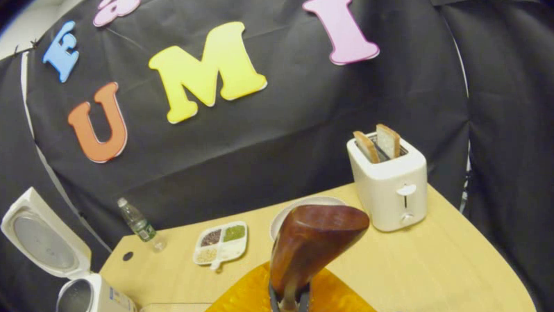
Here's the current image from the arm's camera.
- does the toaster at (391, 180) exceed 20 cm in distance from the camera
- Yes.
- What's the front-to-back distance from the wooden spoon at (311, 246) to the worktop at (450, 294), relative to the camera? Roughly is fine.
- 13 cm.
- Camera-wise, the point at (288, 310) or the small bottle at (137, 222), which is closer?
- The point at (288, 310).
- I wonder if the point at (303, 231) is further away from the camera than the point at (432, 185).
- No.
